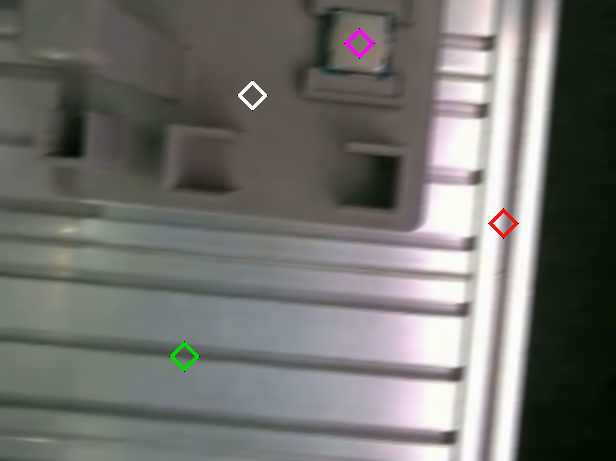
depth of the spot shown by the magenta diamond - 13.1 inches
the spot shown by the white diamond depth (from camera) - 14.0 inches
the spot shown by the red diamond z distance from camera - 14.1 inches
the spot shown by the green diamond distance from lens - 15.0 inches
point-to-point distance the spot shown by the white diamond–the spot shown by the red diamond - 6.6 inches
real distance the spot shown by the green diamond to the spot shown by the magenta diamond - 8.4 inches
